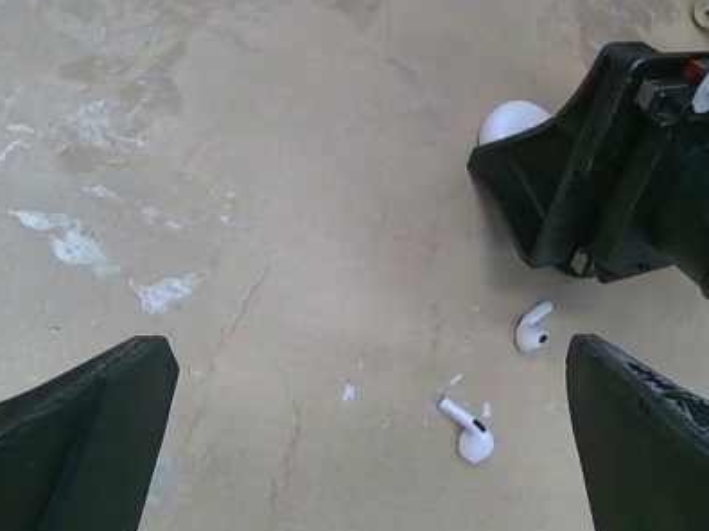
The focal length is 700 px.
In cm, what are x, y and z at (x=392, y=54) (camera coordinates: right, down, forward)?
(1.9, -10.7, 34.9)

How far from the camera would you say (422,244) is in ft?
1.09

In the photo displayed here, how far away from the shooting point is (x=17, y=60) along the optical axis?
276 mm

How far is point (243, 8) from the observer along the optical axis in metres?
0.32

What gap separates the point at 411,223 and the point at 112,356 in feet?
0.72

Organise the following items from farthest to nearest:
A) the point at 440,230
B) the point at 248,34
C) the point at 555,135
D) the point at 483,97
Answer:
1. the point at 483,97
2. the point at 440,230
3. the point at 248,34
4. the point at 555,135

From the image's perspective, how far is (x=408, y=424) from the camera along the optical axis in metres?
0.31

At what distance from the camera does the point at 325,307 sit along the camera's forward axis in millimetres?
308

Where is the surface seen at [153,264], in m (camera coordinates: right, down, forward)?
(-0.079, -0.001, 0.282)

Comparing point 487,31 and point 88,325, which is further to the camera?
point 487,31

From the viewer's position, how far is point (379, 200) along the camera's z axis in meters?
0.33

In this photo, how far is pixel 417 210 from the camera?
336mm

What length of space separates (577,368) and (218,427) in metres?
0.18

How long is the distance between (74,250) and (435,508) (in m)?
0.18

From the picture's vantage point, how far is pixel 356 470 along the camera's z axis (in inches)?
11.79

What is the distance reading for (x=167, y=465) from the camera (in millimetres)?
271

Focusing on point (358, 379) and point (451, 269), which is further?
point (451, 269)

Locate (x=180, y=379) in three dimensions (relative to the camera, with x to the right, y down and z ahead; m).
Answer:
(-0.067, 0.044, 0.278)

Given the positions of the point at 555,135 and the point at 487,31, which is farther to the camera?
the point at 487,31

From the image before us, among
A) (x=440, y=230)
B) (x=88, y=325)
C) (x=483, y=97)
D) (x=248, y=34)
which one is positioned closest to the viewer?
(x=88, y=325)

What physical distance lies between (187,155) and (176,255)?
1.71 inches

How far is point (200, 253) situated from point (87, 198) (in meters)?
0.05

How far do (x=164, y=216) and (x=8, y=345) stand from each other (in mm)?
73
